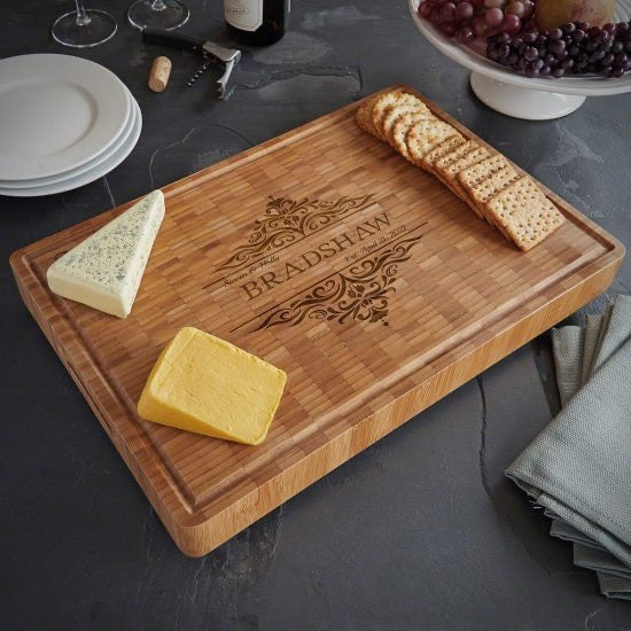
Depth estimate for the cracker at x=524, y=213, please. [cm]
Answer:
119.9
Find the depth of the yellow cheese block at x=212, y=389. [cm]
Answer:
104.1
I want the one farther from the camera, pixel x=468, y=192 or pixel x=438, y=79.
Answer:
pixel x=438, y=79
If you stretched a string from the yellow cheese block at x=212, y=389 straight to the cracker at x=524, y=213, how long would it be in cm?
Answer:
34.7
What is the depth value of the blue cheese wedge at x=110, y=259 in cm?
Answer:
112.4
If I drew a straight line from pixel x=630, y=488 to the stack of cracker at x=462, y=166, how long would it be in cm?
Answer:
34.8
